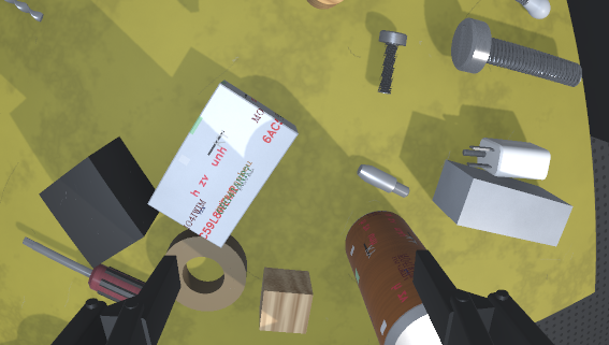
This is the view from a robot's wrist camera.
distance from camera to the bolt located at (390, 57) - 28.7 cm.
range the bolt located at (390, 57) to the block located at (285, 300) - 18.6 cm.
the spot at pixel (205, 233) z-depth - 29.1 cm.
